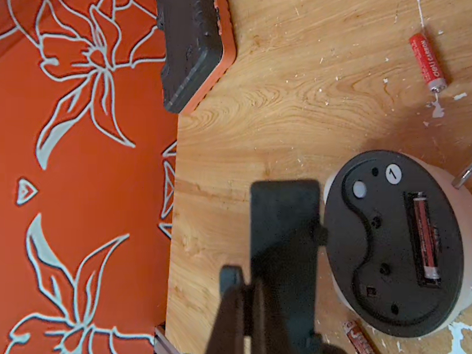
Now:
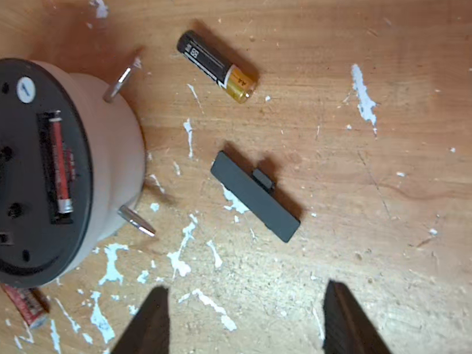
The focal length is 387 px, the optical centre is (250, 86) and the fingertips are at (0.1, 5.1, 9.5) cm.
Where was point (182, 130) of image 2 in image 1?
out of view
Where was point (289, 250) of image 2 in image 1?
out of view
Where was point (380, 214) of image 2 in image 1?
out of view
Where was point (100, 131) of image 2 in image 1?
[461, 212]
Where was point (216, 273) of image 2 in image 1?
out of view
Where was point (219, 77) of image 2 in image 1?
out of view
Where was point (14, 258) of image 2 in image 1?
[383, 310]
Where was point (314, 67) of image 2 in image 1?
out of view
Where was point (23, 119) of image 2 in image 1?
[390, 196]
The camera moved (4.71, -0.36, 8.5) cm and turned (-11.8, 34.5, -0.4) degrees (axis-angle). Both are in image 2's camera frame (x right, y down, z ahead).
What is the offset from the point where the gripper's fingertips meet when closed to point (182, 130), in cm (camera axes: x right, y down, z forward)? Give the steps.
Match in image 1: out of view, so can't triangulate
Estimated depth ≈ 23.4 cm
Right of the camera ≈ -4.1 cm
Down from the camera ≈ 2.5 cm
Offset = (right, down, depth) − fingertips = (-4.1, 2.5, 23.4) − (0.1, 5.1, 9.5) = (-4.2, -2.6, 13.9) cm
Between the fingers? no
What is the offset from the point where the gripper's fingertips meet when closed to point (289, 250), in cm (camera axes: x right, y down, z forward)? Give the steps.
Match in image 1: out of view, so can't triangulate
Estimated depth ≈ 20.8 cm
Right of the camera ≈ 2.1 cm
Down from the camera ≈ 8.2 cm
Offset = (right, down, depth) − fingertips = (2.1, 8.2, 20.8) − (0.1, 5.1, 9.5) = (2.0, 3.1, 11.3) cm
Between the fingers? no
